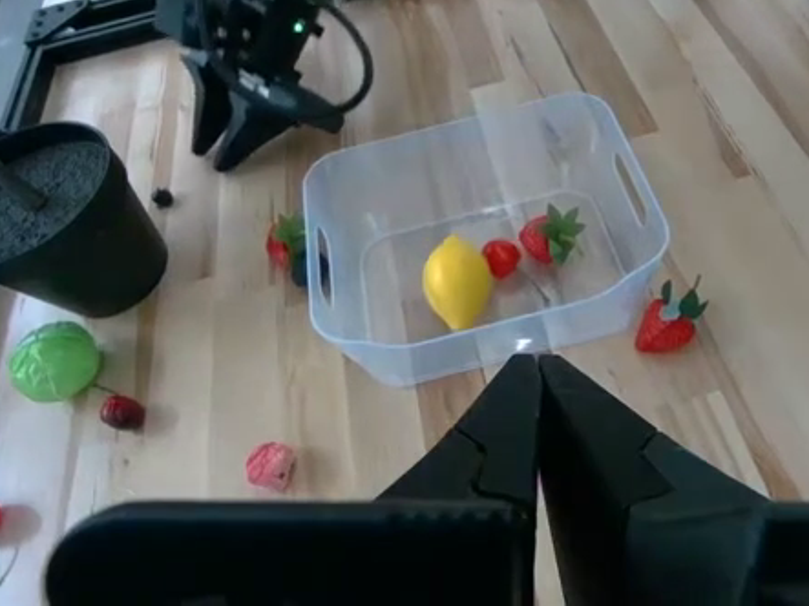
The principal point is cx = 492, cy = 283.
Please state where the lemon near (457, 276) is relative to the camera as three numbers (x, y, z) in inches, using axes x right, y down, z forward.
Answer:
[-0.8, -0.2, 13.7]
